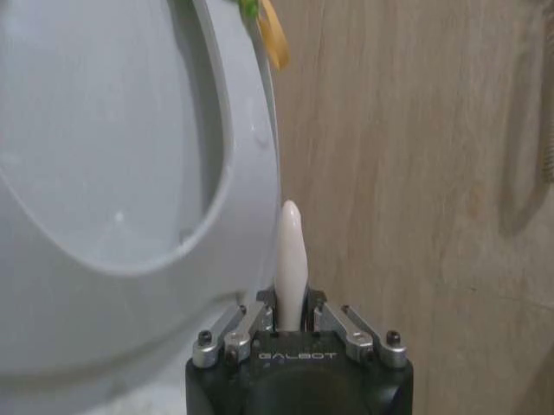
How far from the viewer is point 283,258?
183 millimetres

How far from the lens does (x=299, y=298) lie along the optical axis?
0.18 meters

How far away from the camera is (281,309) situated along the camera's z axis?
0.605 feet

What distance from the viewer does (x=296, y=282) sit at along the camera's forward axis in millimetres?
182

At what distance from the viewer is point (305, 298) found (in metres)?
0.19
